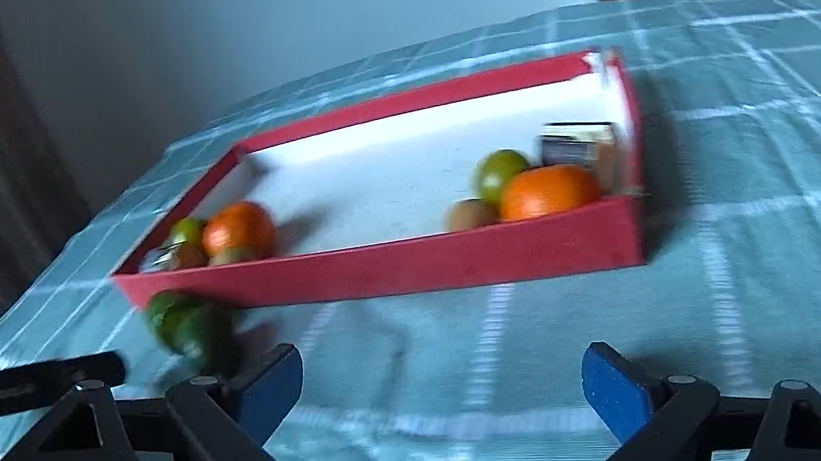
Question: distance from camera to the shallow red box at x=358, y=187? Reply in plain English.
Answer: 13.6 inches or so.

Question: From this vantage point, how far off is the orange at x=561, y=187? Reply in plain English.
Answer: About 8.0 inches.

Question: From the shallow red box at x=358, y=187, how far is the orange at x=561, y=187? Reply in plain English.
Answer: approx 7.0 inches

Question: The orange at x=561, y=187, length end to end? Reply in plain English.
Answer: About 1.6 inches.

